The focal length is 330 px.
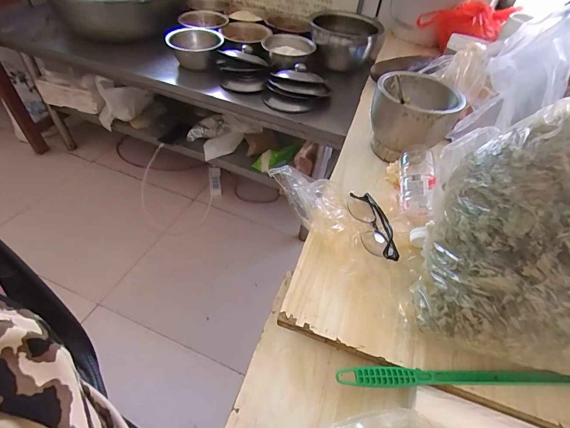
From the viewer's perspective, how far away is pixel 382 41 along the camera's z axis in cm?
112.0

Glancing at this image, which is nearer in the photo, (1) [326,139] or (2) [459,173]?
(2) [459,173]

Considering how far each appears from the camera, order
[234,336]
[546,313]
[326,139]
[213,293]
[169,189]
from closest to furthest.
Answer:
[546,313] < [326,139] < [234,336] < [213,293] < [169,189]

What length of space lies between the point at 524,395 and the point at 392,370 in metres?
0.143

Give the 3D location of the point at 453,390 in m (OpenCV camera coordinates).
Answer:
(0.183, 0.193, 0.363)

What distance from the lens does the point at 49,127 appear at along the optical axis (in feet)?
5.481

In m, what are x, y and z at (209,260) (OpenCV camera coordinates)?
(-0.314, 0.195, 1.383)

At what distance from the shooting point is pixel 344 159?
2.068 ft

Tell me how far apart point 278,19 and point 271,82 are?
1.808ft

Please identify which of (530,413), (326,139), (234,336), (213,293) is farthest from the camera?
(213,293)

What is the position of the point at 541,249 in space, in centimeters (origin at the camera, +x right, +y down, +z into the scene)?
(22.3, 3.1, 29.2)

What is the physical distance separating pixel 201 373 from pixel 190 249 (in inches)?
20.00

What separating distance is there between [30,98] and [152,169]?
64.6 cm

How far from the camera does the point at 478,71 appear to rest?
2.192ft

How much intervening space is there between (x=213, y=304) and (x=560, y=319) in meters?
1.108

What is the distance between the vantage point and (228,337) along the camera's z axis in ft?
3.777

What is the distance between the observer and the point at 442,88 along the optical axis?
0.623m

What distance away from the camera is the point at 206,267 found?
135.7 centimetres

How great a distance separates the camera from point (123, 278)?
123.0cm

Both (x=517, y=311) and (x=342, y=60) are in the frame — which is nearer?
(x=517, y=311)

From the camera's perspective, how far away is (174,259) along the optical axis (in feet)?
4.345

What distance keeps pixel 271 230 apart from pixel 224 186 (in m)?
0.329

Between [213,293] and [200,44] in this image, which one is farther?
[213,293]
